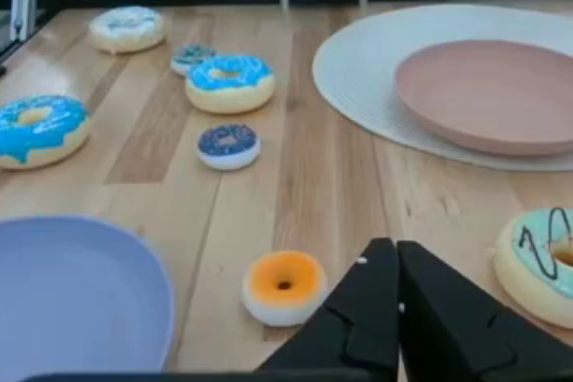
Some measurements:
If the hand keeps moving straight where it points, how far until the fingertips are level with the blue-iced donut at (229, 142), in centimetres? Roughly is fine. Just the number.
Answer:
30
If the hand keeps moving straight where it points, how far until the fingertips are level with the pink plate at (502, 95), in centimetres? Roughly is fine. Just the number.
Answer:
39
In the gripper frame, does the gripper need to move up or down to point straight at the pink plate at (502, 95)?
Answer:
down
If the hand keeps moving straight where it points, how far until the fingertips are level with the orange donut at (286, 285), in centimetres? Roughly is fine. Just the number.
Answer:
16
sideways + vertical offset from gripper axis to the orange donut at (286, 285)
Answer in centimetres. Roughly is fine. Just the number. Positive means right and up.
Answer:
[-4, -11]
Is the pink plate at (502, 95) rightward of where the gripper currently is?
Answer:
yes
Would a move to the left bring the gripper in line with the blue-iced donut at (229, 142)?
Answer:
yes
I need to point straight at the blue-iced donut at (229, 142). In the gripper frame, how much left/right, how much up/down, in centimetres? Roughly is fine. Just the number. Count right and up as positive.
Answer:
[-10, -7]
